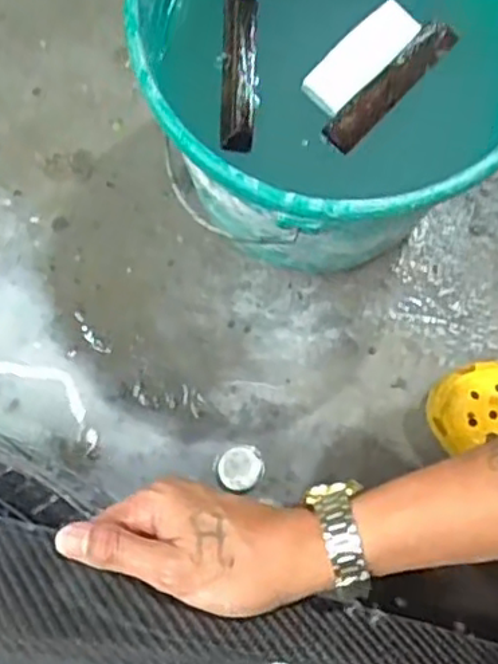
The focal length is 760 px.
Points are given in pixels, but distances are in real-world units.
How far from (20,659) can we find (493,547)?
0.232m

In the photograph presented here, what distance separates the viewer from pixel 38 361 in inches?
26.96

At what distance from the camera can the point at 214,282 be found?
0.695 metres

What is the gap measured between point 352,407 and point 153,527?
1.043 ft

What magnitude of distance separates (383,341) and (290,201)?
280mm

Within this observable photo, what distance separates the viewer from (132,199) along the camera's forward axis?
2.303 ft

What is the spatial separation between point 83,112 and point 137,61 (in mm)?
272

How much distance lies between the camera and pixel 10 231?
2.304ft

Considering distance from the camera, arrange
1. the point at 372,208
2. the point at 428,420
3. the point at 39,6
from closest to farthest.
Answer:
the point at 372,208 < the point at 428,420 < the point at 39,6

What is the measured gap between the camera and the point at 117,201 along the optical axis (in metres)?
0.702

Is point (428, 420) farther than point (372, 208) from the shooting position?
Yes

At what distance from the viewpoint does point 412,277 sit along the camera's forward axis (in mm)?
702

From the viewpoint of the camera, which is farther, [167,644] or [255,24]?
[255,24]

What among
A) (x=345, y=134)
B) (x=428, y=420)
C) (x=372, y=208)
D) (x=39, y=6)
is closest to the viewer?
(x=372, y=208)

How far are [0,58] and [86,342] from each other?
0.987 feet

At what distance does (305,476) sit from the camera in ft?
2.186

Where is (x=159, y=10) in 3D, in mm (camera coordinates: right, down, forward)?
(-60, -215, 494)

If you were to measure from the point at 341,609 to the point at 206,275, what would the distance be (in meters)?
0.363

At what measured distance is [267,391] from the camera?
0.682m

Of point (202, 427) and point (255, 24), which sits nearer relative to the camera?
point (255, 24)

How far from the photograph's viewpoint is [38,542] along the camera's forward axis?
0.403 metres

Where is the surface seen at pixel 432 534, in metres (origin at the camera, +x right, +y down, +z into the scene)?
(0.087, 0.096, 0.364)

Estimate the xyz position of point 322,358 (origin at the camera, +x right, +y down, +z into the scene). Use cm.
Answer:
(6.7, 2.4, 69.0)
